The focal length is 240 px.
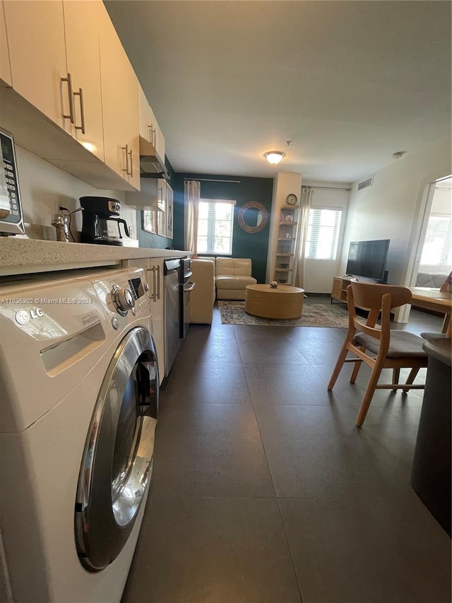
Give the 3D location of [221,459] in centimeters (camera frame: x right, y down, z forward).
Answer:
(-2, 77, 115)

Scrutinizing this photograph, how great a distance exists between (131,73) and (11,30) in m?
1.13

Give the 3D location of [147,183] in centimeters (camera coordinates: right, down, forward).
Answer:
(-79, -120, 241)

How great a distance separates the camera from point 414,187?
144 inches

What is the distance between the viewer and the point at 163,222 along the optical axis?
410 cm

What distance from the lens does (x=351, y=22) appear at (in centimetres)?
162

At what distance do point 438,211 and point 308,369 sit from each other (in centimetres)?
592

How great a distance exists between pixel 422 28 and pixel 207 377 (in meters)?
2.93

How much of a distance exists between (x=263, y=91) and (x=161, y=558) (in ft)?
11.2

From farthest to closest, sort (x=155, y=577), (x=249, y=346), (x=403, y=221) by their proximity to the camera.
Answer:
(x=403, y=221)
(x=249, y=346)
(x=155, y=577)

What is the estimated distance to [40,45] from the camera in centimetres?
83

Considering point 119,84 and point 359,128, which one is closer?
point 119,84

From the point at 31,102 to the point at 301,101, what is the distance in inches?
105

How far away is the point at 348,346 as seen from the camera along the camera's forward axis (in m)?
1.67

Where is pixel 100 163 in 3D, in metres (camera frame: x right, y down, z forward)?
(-0.70, -0.77, 1.32)

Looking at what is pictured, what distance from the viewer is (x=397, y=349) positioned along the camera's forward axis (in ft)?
4.49

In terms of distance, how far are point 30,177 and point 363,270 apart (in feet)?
16.4

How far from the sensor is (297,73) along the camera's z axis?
83.6 inches

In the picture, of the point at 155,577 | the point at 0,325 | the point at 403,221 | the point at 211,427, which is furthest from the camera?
the point at 403,221

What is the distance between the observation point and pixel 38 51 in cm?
83

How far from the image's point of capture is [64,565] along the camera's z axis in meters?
0.36

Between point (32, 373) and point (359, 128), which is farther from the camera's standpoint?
point (359, 128)

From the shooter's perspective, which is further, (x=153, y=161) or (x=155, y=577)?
(x=153, y=161)
